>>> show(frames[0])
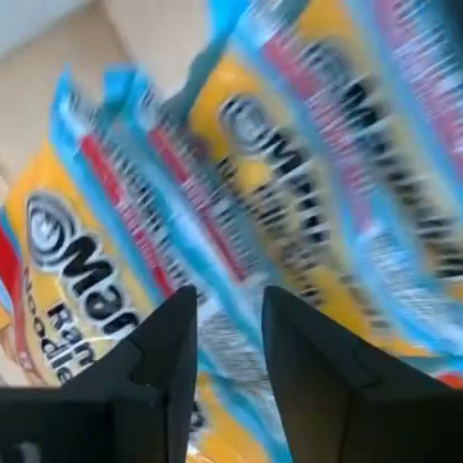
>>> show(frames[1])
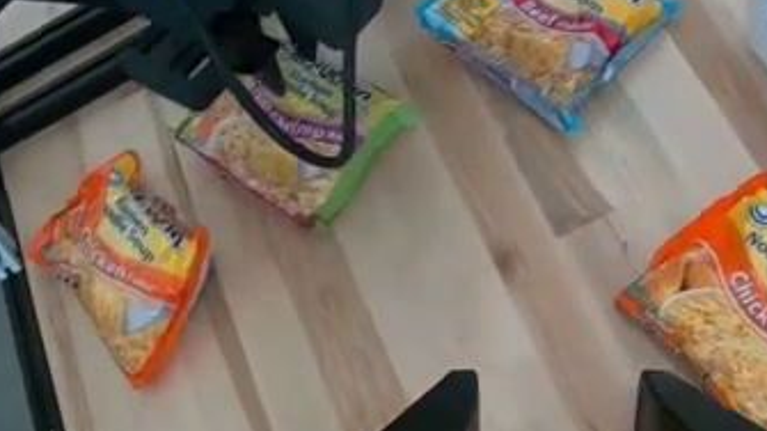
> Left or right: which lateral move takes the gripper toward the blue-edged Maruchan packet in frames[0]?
left
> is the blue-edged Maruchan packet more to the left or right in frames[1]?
right
